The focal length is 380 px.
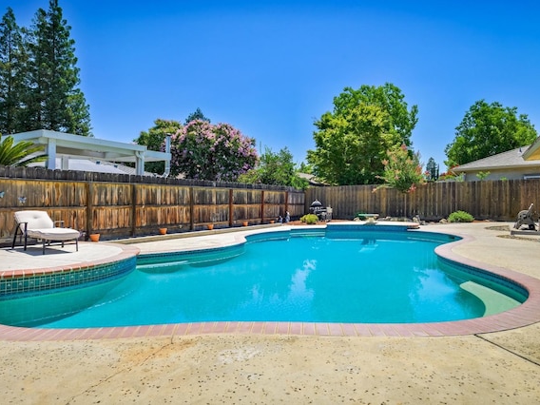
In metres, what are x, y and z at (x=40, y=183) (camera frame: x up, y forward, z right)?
(0.43, 8.48, -5.11)

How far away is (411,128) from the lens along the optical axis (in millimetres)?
35436

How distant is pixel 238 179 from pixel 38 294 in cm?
1902

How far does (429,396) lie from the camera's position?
2060 millimetres

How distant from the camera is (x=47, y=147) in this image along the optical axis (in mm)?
12282

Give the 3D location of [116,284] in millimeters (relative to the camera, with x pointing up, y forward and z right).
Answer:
(-1334, 6184, -2491)

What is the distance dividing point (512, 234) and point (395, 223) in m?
4.80

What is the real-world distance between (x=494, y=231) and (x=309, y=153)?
17.5 m

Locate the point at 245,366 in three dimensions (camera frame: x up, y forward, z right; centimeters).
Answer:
(-106, 247, -16)

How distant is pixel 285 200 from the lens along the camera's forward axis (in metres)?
17.9

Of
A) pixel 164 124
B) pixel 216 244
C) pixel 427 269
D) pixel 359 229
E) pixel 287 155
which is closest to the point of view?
pixel 427 269

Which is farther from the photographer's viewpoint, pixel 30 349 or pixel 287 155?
pixel 287 155

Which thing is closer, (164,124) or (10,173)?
(10,173)

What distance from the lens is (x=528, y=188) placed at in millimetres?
15452

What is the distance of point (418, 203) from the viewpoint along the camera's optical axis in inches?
701

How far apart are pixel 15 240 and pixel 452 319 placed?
7962mm

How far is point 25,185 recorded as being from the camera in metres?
8.20

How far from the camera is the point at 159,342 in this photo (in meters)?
2.92

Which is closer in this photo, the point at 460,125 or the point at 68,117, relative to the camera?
the point at 68,117

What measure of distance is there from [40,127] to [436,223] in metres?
24.2

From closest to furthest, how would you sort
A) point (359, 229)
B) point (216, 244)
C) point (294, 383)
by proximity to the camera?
1. point (294, 383)
2. point (216, 244)
3. point (359, 229)

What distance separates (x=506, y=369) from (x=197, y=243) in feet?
27.2

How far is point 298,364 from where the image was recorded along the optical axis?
8.18ft
